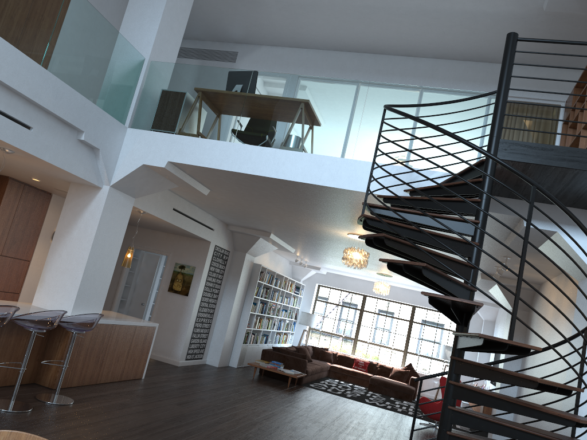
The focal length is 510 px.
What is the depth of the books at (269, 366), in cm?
1085.2
